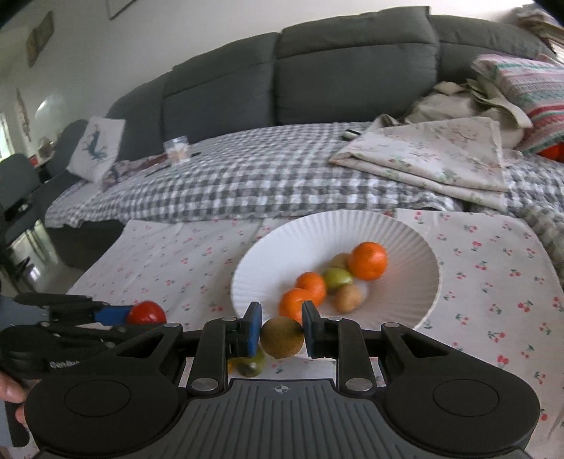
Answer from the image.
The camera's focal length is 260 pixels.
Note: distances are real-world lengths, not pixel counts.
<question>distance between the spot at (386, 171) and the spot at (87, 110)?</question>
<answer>Approx. 211.9 centimetres</answer>
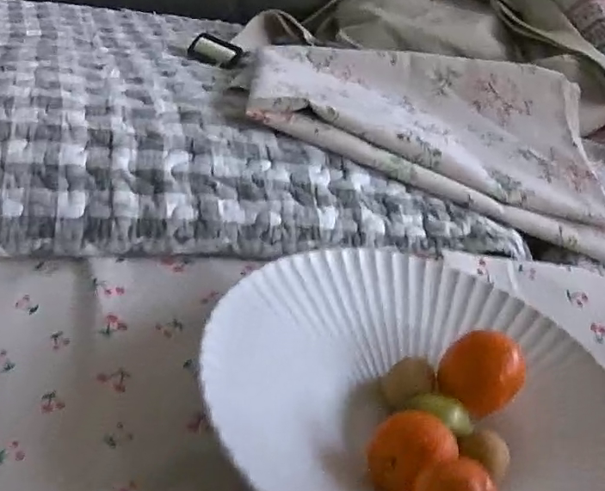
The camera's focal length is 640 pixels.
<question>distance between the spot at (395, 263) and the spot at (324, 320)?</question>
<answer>Approx. 6.0 centimetres</answer>
